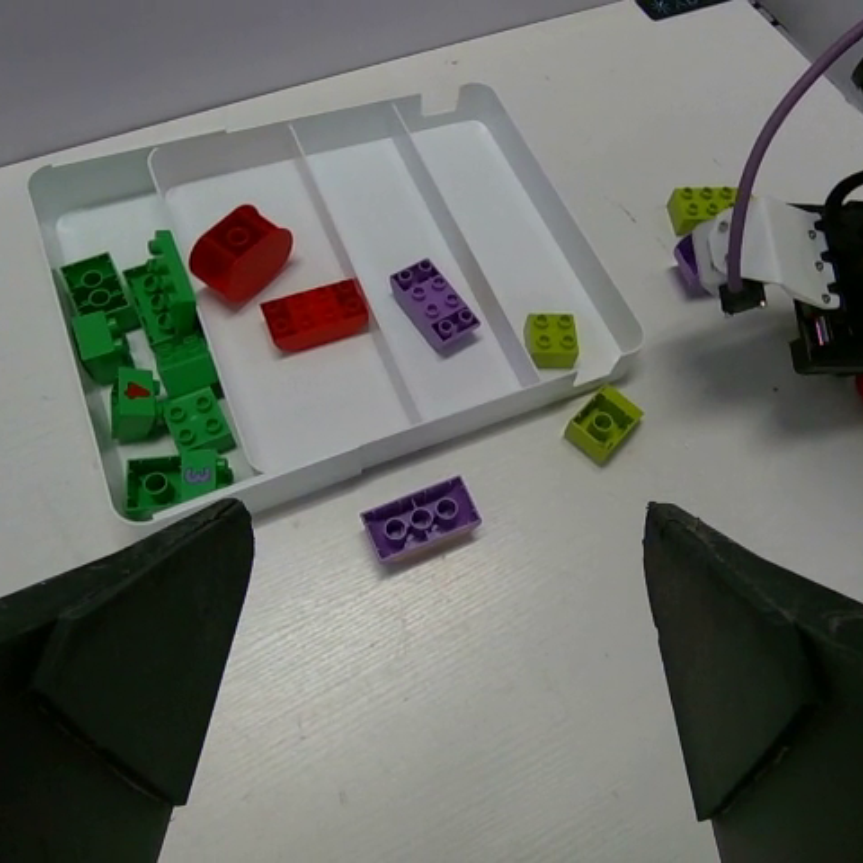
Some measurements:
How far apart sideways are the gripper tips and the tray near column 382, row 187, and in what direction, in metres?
0.064 metres left

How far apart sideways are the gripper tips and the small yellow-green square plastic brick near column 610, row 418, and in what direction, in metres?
0.094 metres right

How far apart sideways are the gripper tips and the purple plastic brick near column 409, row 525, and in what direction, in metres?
0.031 metres left

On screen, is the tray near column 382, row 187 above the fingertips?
Yes

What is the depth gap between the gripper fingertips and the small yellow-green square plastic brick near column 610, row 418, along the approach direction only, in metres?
0.216 metres

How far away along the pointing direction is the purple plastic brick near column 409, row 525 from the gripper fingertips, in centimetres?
14.1 centimetres

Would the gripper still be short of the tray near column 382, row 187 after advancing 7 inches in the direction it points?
Yes

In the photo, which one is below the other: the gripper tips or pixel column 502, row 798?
Pixel column 502, row 798

